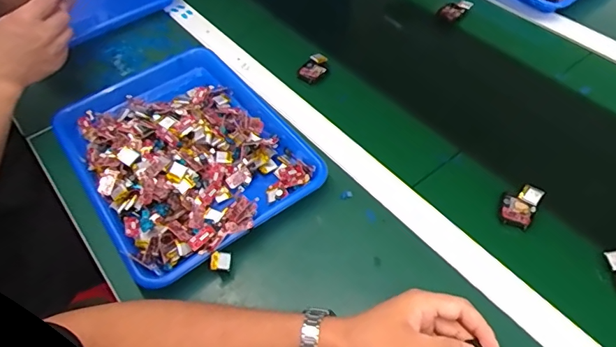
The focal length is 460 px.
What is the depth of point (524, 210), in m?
0.52
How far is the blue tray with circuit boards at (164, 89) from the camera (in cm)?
59.8
